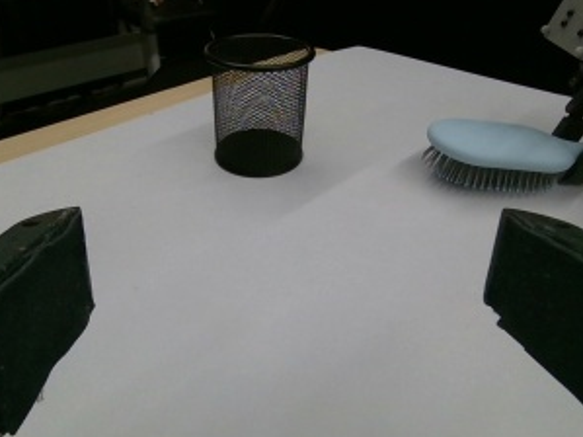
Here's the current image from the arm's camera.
Would you say pixel (266, 266) lies more than 49 centimeters from where the camera is? Answer yes or no. No.
In this image, is pixel (533, 338) over 20 centimeters away from the camera? Answer yes or no. No.
Checking: how far is pixel (416, 274) from my camera right now in cm? 28.8
Estimate, in the real 3D scene, the distance from pixel (160, 420) to pixel (416, 274). I need it in cm. 18.1
Based on this photo, what's the distance between pixel (266, 266) and pixel (418, 381) in cm? 11.7
